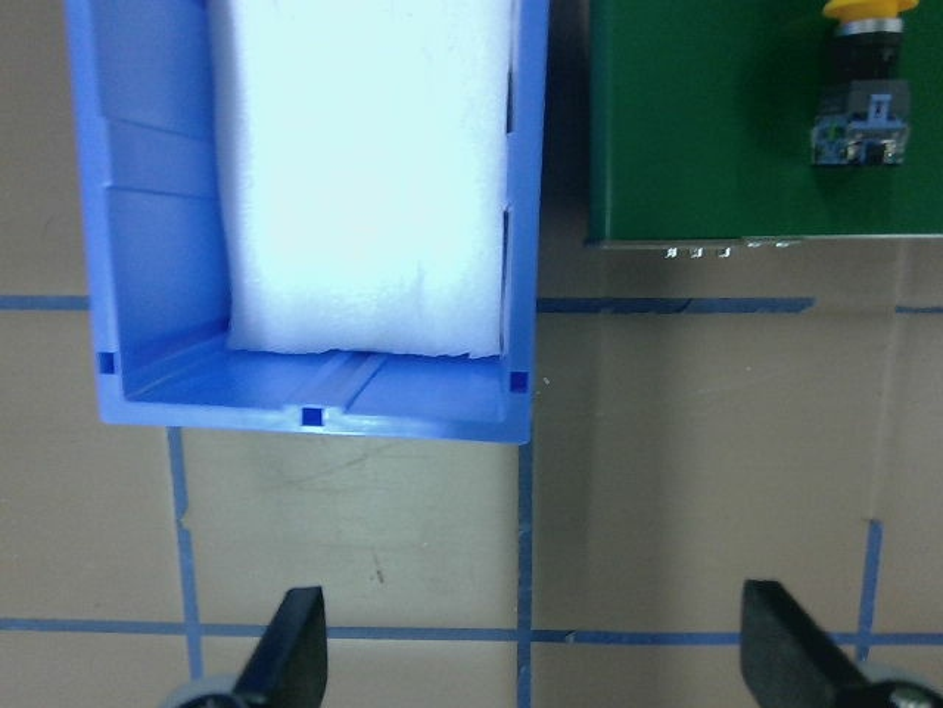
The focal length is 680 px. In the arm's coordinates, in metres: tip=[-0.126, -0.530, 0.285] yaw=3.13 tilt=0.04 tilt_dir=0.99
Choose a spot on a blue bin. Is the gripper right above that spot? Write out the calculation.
Blue bin: pixel (142, 73)
Spot straight below the gripper: (512, 431)
Gap right in the picture: about -0.173 m
Gap up in the picture: about 0.170 m
Picture right, in the arm's axes = (cos(yaw), sin(yaw)) = (cos(3.13), sin(3.13)) = (-1.000, 0.012)
Picture up, in the arm's axes = (-sin(yaw), cos(yaw)) = (-0.012, -1.000)
Move = gap right * picture right + gap up * picture up = -0.173 * (-1.000, 0.012) + 0.170 * (-0.012, -1.000) = (0.171, -0.172) m
Goal = tip + move = (-0.126, -0.530) + (0.171, -0.172) = (0.045, -0.702) m
Distance to move = sqrt(0.171^2 + (-0.172)^2) = 0.243 m
Lined up (within 0.02 m)? 0.243 >= 0.02, so no
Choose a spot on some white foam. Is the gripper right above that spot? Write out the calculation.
White foam: pixel (361, 140)
Spot straight below the gripper: (512, 431)
Gap right in the picture: about -0.083 m
Gap up in the picture: about 0.147 m
Picture right, in the arm's axes = (cos(yaw), sin(yaw)) = (cos(3.13), sin(3.13)) = (-1.000, 0.012)
Picture up, in the arm's axes = (-sin(yaw), cos(yaw)) = (-0.012, -1.000)
Move = gap right * picture right + gap up * picture up = -0.083 * (-1.000, 0.012) + 0.147 * (-0.012, -1.000) = (0.081, -0.148) m
Goal = tip + move = (-0.126, -0.530) + (0.081, -0.148) = (-0.045, -0.678) m
Distance to move = sqrt(0.081^2 + (-0.148)^2) = 0.169 m
Lined up (within 0.02 m)? 0.169 >= 0.02, so no
